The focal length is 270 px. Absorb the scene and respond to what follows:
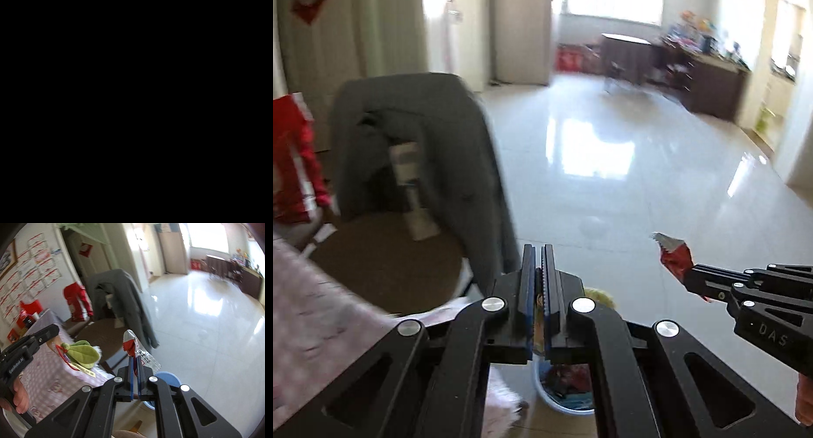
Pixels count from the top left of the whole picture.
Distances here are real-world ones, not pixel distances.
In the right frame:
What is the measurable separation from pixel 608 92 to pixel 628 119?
2.748ft

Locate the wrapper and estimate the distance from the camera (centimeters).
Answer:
(674,255), 18.9 centimeters

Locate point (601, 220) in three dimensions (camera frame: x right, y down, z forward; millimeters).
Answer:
(296, 12, 1346)

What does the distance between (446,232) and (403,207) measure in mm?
172

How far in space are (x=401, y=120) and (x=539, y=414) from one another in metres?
0.913

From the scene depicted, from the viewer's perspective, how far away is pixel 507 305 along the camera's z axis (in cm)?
8.0

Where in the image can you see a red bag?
(283, 152)

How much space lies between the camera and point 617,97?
284.8 cm

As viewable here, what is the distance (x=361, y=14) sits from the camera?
3.850 feet

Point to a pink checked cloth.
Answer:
[274, 309]

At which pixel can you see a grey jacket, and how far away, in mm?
(419,126), 511 mm

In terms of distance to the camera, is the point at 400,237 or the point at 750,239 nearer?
the point at 400,237

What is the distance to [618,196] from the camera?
4.916 ft

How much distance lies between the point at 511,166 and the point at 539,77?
6.369ft

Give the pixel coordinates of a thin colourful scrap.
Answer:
[539, 309]

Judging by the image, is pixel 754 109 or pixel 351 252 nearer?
pixel 351 252

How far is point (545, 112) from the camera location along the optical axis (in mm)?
2376

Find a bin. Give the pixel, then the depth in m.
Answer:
(558, 407), 0.508 m

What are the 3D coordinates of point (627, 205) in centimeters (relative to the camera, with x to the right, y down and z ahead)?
(46.5, -6.8, 143.7)

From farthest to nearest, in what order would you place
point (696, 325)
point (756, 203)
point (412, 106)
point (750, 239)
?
1. point (756, 203)
2. point (750, 239)
3. point (696, 325)
4. point (412, 106)

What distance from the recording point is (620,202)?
1.463m

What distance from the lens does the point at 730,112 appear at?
2566 mm

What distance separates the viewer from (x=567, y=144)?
1910 mm
